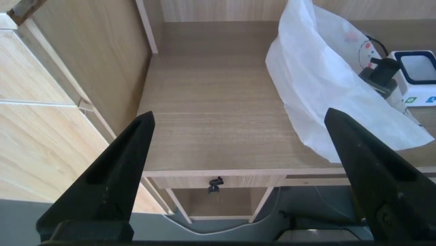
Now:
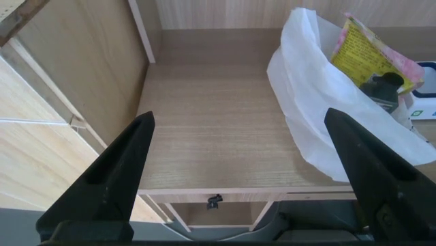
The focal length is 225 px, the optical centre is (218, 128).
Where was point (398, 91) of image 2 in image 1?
[393, 78]
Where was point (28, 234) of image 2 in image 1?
[32, 226]
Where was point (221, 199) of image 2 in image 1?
[221, 182]
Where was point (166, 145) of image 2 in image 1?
[169, 130]
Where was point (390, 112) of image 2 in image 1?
[385, 97]
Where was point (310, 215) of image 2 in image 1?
[310, 207]
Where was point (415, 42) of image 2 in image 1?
[411, 34]
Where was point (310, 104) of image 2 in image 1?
[307, 88]
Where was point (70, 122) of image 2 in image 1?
[78, 104]
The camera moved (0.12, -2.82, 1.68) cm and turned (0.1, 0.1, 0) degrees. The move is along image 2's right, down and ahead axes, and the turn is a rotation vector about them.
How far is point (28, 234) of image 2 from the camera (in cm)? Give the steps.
Match in image 1: (32, 226)
Lens distortion: small
With the camera's turn undone = (32, 226) rotated by (-0.1, -0.1, 0) degrees = (31, 227)
Shift in y = 227 - 234 = -7 px, too small to triangulate
Depth by eye ~ 103.8 cm
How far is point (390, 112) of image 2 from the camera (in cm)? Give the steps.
Match in image 1: (385, 97)
Lens distortion: small
With the camera's turn undone = (385, 97) rotated by (-0.1, -0.1, 0) degrees = (384, 97)
Shift in y = 97 - 112 = -15 px
Pixels from centre = 97 - 128 = -31 px
Depth = (focal length * move down - pixels from centre * move ahead) / shift = (225 * (-2.82) - (-31) * 1.68) / (-15) = (-634.5 - (-52.08)) / (-15) = -582.42 / (-15) = 38.8 cm
